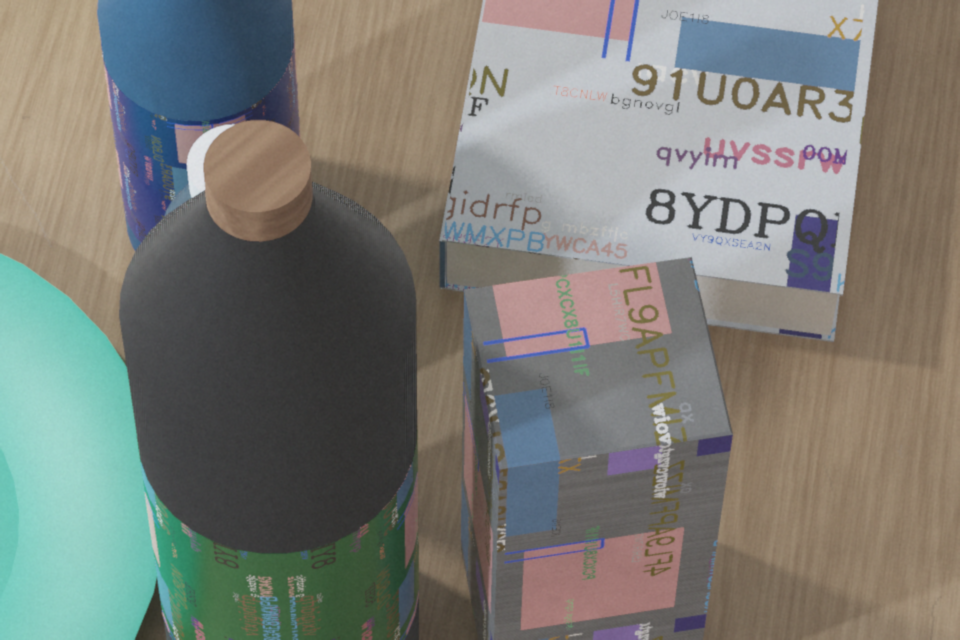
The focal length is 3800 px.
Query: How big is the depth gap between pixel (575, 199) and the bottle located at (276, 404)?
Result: Around 0.28 m.
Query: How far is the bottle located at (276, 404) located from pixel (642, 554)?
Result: Around 0.18 m.
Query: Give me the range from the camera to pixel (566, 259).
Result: Around 1.37 m.
